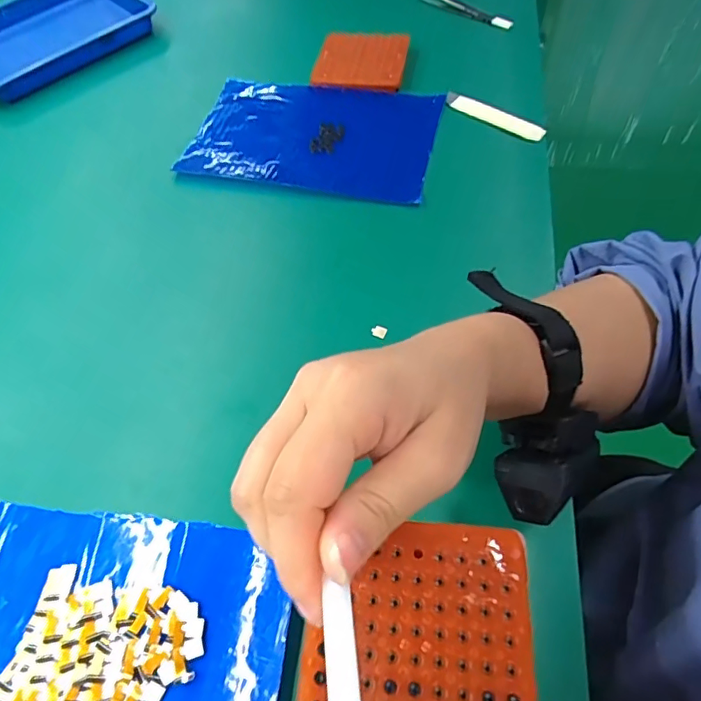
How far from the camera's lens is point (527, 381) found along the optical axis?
0.743ft

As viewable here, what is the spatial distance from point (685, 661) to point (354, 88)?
0.498 meters

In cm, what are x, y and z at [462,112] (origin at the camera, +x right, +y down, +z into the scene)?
(10.3, -21.9, 45.9)

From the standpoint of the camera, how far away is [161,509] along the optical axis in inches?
11.42

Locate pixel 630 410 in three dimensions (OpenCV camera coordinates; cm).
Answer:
(15.5, 3.3, 27.6)

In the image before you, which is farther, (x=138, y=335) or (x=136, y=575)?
(x=138, y=335)

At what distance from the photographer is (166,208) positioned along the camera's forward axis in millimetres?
425

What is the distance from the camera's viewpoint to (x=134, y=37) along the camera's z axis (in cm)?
57.1

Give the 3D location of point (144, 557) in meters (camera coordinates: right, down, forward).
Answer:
(-0.114, 0.115, 0.275)

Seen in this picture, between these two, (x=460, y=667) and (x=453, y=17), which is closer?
(x=460, y=667)

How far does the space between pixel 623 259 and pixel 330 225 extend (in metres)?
0.220

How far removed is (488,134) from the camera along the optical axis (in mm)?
455

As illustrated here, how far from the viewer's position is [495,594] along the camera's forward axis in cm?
19.2

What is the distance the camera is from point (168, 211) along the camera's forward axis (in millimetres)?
424

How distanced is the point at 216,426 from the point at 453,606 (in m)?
0.181

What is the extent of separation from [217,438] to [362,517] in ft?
0.606

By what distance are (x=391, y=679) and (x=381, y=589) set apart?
30 millimetres

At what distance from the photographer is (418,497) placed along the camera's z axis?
15.3cm

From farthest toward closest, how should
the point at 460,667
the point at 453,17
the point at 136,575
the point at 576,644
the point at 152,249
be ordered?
the point at 453,17, the point at 152,249, the point at 136,575, the point at 576,644, the point at 460,667

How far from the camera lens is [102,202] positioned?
431mm

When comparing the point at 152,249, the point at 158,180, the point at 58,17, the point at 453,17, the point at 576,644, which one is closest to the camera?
the point at 576,644
